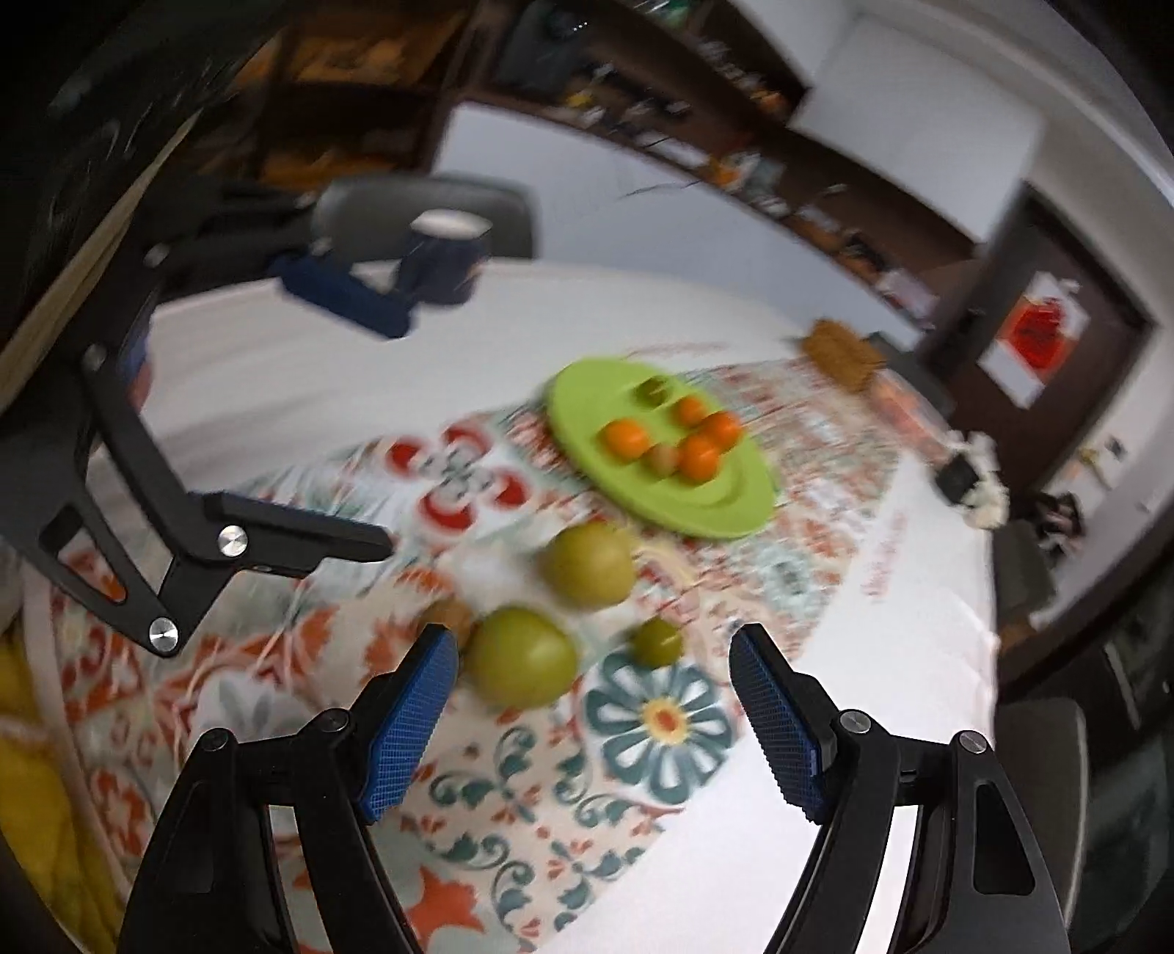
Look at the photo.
If this photo is mirrored horizontally, which side of the small green fruit at column 656, row 641 will the dark blue mug be on, left or right?
right
Poking the small green fruit at column 656, row 641 so it drifts away from the dark blue mug: left or right side, as the camera sees it?
left
